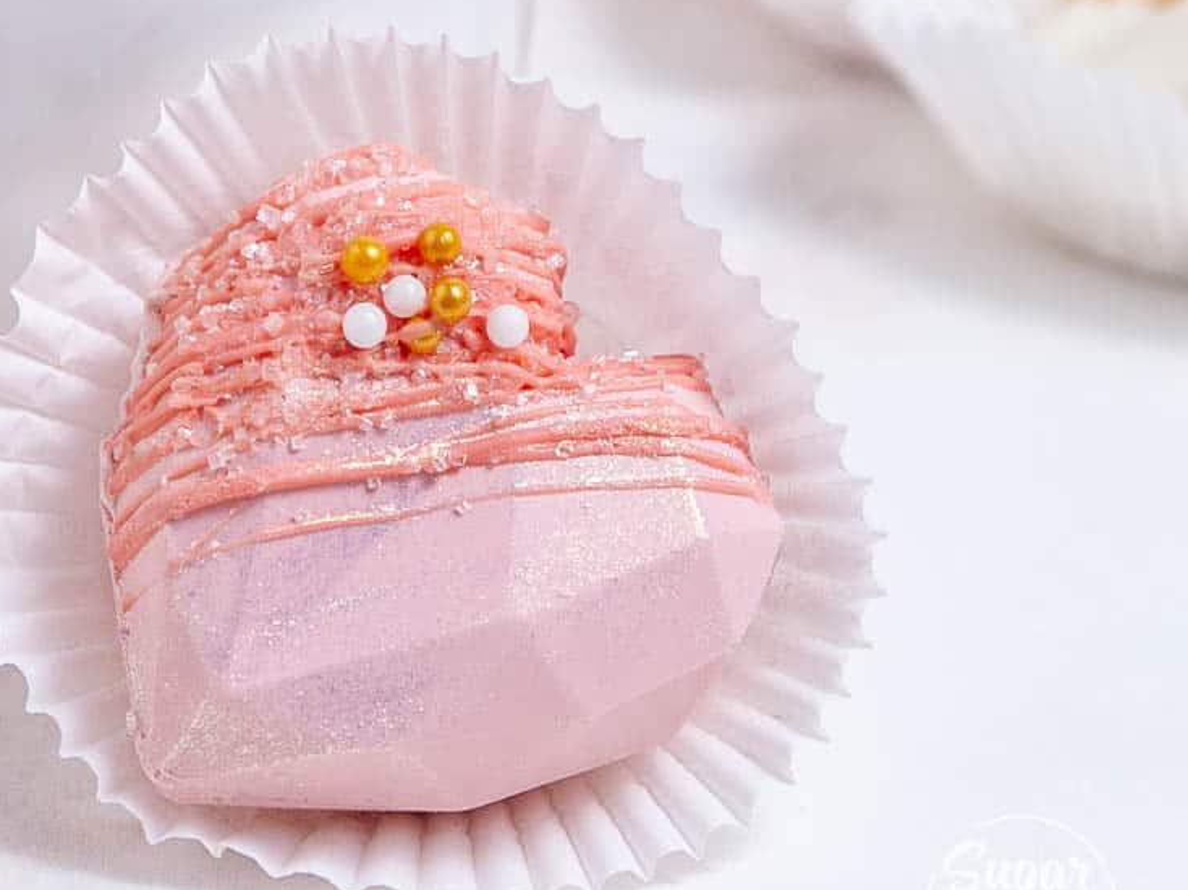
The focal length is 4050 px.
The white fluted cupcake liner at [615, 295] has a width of 75 millimeters.
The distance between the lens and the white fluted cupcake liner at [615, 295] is 345 millimeters.
